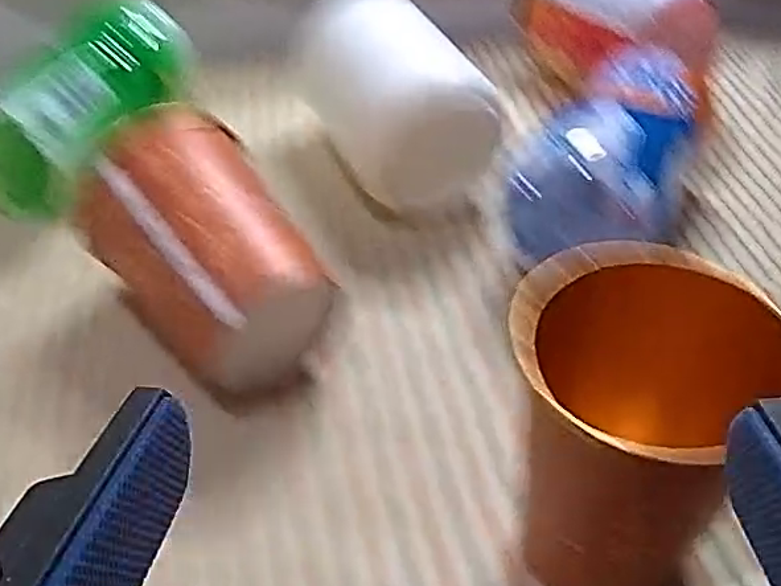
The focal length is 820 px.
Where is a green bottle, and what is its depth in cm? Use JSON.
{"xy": [119, 60], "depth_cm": 36.0}
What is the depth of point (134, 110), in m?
0.361
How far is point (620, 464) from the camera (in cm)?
16.3
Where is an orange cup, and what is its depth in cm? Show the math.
Pixel: (641, 347)
Edge pixels: (523, 524), (725, 271)
Span in the image = √((725 - 523)² + (524 - 271)²) = 324 px
True span ≈ 8.6 cm
Depth = focal length × true span / span in the image = 820 × 8.6 / 324 = 21.8 cm
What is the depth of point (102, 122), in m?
0.341
